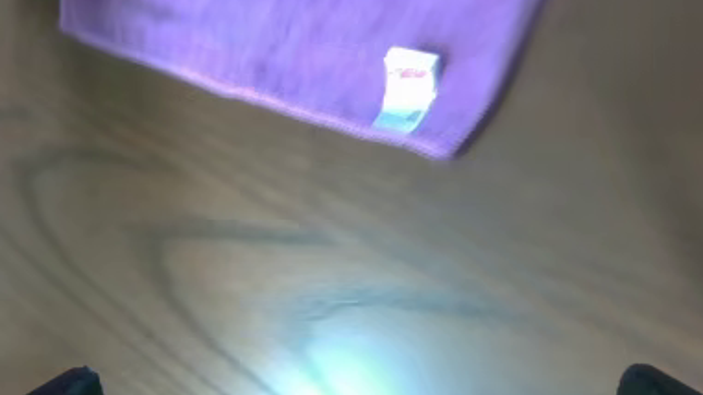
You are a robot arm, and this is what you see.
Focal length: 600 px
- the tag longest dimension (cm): 4
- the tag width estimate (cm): 2
